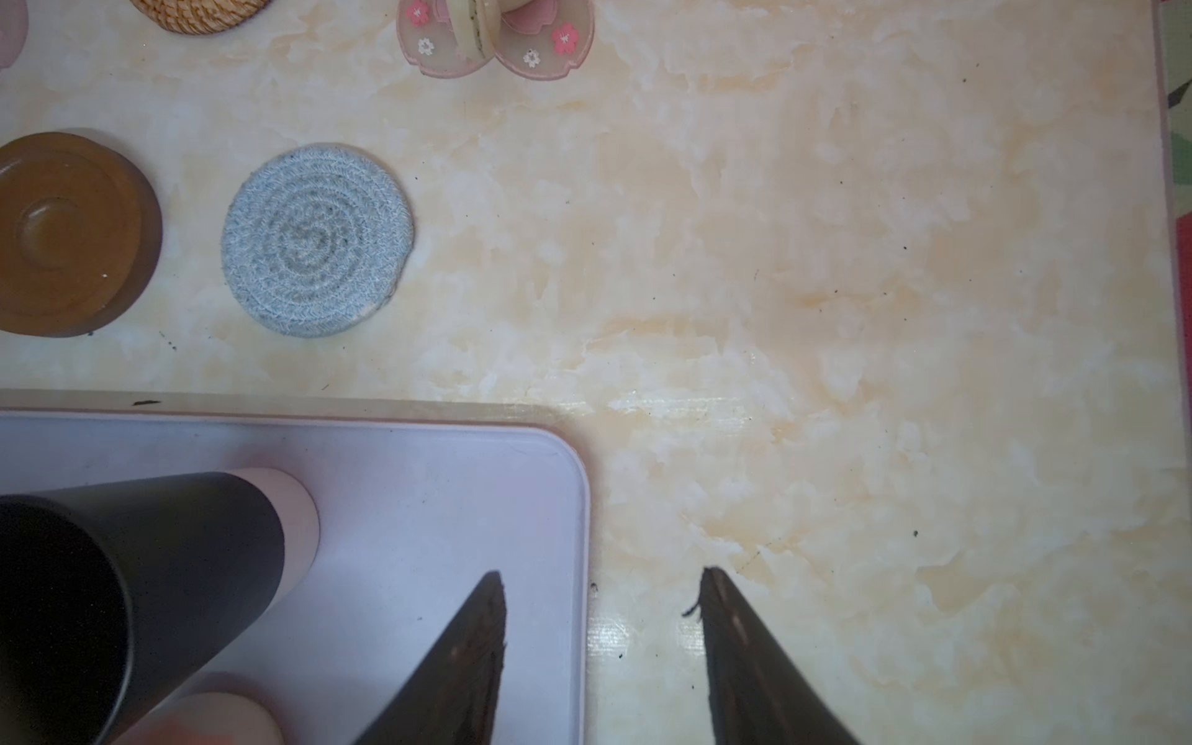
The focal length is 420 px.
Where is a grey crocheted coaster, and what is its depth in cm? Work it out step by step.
Pixel: (316, 228)
Edges: (280, 332), (350, 150)
Apparent size = sqrt((350 - 280)^2 + (332 - 150)^2) = 195 px
True size ≈ 10.6 cm
Depth = focal length * true size / apparent size = 420 * 10.6 / 195 = 22.8 cm
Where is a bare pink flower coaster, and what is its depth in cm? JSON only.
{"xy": [544, 42], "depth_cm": 25.5}
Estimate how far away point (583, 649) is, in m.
0.22
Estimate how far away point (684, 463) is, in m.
0.24
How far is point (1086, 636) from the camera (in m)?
0.23
